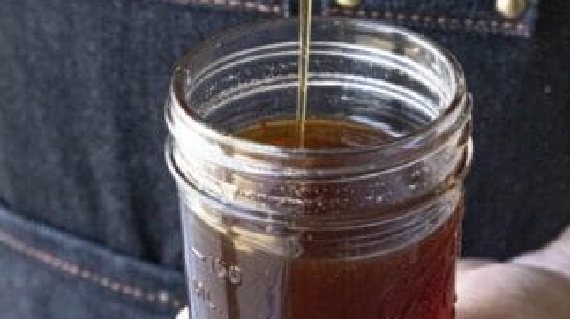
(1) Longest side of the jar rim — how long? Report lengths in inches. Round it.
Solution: 3 inches
